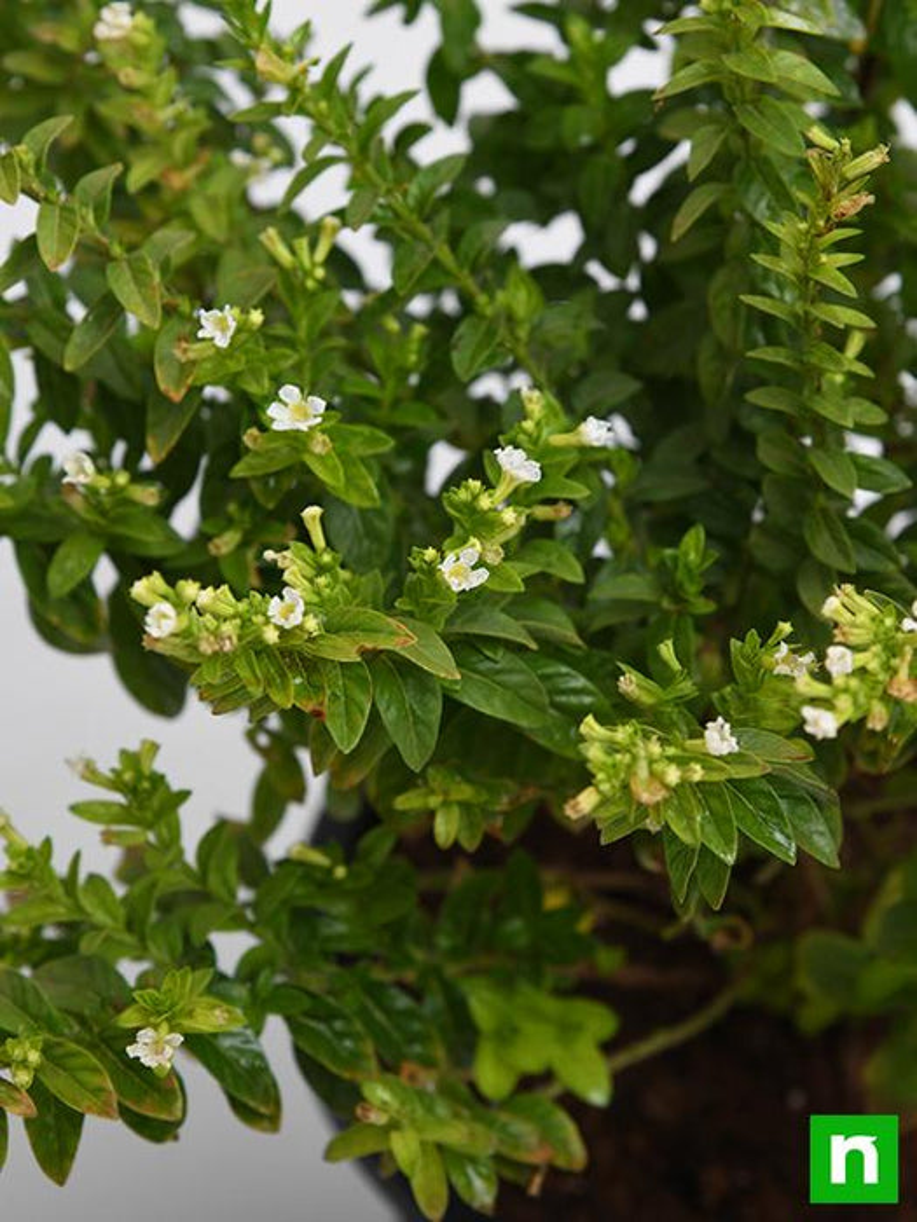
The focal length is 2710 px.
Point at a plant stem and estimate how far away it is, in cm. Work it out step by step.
Position in the image: (675, 1032)
Edges: (610, 1069), (737, 995)
Size in pixels = sqrt((737 - 610)**2 + (1069 - 995)**2) = 147 px
Real size ~ 3.9 cm
Distance from the camera = focal length * real size / size in pixels = 2710 * 3.9 / 147 = 71.9 cm
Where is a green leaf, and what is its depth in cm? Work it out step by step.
Position in the image: (407, 709)
Edges: (392, 659), (425, 763)
Size in pixels = sqrt((425 - 392)**2 + (763 - 659)**2) = 109 px
Real size ~ 2.1 cm
Distance from the camera = focal length * real size / size in pixels = 2710 * 2.1 / 109 = 52.2 cm
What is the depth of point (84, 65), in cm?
63.2
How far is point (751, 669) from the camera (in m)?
0.53
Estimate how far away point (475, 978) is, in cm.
65.8
